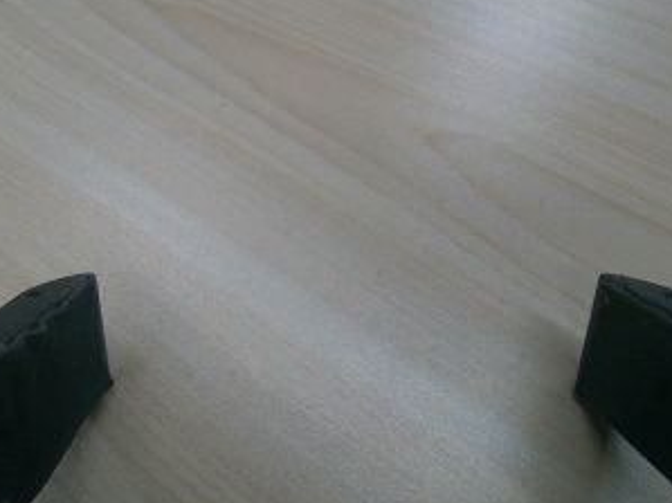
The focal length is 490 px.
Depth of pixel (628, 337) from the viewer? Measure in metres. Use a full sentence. The distance between the lens and pixel (628, 337) is 0.077 metres.
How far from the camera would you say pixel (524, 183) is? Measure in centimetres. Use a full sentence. Relative to the camera, pixel (524, 183) sits at a depth of 12.4 centimetres.
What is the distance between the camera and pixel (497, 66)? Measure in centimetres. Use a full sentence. Pixel (497, 66) is at a depth of 13.9 centimetres.
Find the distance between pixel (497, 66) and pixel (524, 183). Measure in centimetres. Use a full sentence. A straight line from pixel (497, 66) to pixel (524, 183) would be 3.8 centimetres long.
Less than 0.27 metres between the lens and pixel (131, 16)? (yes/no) yes
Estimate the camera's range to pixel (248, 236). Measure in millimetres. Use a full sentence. Relative to the camera, pixel (248, 236) sits at a depth of 112 millimetres.
